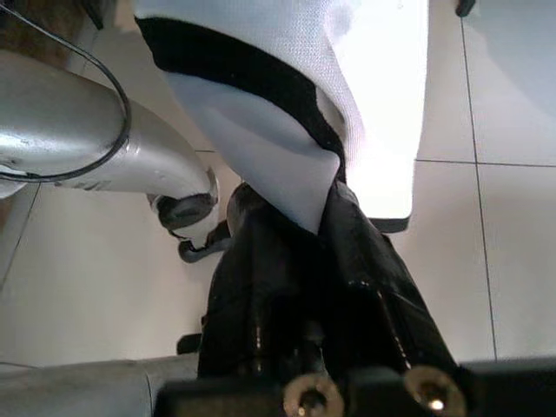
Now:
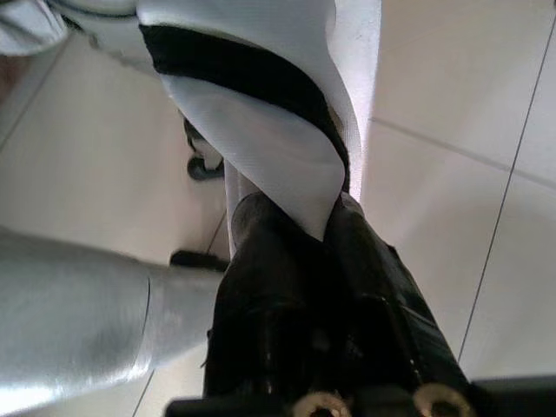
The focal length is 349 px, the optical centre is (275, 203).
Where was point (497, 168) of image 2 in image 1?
[462, 169]
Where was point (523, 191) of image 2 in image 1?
[493, 183]
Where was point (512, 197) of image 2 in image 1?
[485, 191]
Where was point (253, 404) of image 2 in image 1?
on the gripper
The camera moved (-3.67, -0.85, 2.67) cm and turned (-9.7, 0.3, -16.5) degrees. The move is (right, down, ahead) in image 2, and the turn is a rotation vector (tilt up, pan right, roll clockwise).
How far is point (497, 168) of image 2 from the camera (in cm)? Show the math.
Same point in image 1: (462, 169)
Lens distortion: small
Without the rotation = (462, 169) rotated by (9.7, -0.3, 16.5) degrees = (473, 165)
Shift in x = 473 - 497 = -24 px
Pixels from centre = 473 - 275 = 198 px
Depth = (focal length * move right - pixels from centre * move ahead) / shift = (349 * (-3.67) - 198 * 2.67) / (-24) = (-1280.83 - 528.66) / (-24) = -1809.49 / (-24) = 75.4 cm
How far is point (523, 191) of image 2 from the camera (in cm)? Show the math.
Same point in image 1: (493, 183)
Lens distortion: small
Without the rotation = (493, 183) rotated by (9.7, -0.3, 16.5) degrees = (498, 187)
Shift in x = 498 - 523 = -25 px
Pixels from centre = 498 - 275 = 223 px
Depth = (focal length * move right - pixels from centre * move ahead) / shift = (349 * (-3.67) - 223 * 2.67) / (-25) = (-1280.83 - 595.41) / (-25) = -1876.24 / (-25) = 75.0 cm
